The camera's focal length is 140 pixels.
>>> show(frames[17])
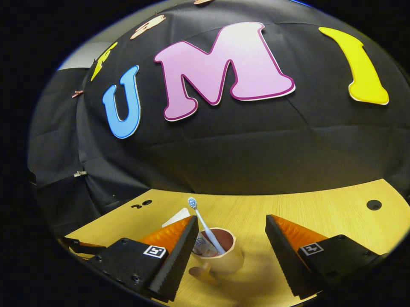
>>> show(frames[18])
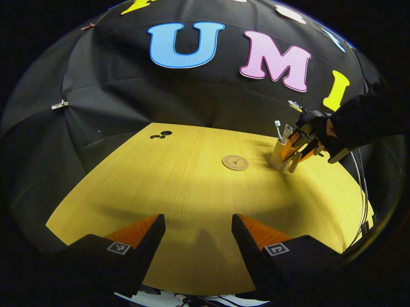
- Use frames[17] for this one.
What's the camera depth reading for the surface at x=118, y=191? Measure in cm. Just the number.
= 76.4
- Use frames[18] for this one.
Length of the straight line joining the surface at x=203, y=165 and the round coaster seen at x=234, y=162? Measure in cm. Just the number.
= 10.3
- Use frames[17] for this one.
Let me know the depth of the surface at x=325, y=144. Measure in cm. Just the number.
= 23.9
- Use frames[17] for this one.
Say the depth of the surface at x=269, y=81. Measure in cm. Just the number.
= 24.7
